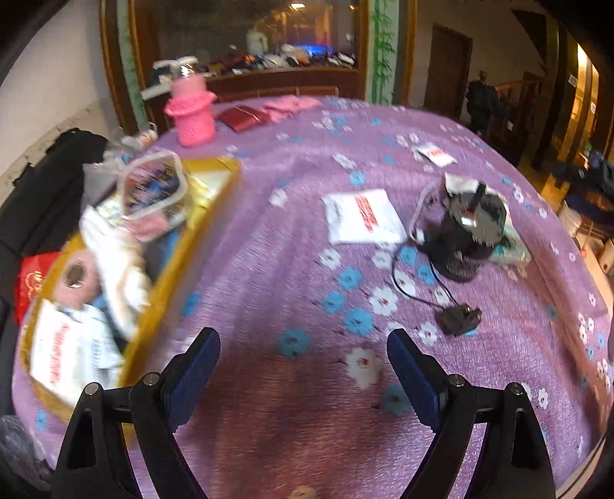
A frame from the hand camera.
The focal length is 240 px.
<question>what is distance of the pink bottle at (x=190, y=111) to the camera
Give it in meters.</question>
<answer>Roughly 0.321 m.</answer>
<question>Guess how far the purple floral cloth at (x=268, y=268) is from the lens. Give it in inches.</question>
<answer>Depth: 7.5 in.</answer>
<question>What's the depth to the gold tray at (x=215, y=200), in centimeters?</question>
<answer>Maybe 19.4 cm.</answer>
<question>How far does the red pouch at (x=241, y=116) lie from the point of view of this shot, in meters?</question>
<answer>Maybe 0.426 m.</answer>
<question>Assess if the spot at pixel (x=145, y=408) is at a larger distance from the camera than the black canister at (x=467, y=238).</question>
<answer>no</answer>
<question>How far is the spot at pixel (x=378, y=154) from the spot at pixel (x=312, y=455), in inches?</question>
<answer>I get 15.2 in.</answer>
